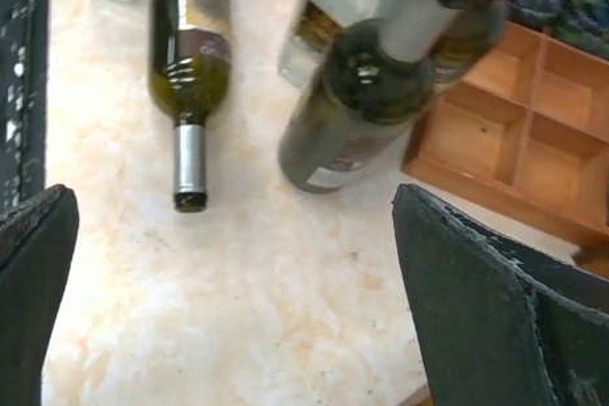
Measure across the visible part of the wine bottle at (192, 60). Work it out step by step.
True span ≈ 6.8 cm
Edge pixels: (151, 59), (229, 62)
Span in the image = √((229 - 151)² + (62 - 59)²) = 78 px
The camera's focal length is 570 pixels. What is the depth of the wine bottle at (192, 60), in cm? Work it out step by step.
Distance from the camera = focal length · true span / span in the image = 570 · 6.8 / 78 = 49.7 cm
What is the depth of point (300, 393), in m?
0.454
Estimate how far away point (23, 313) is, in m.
0.112
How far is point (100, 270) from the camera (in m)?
0.471
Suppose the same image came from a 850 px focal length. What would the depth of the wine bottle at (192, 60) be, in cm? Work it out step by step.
Distance from the camera = focal length · true span / span in the image = 850 · 6.8 / 78 = 74.1 cm
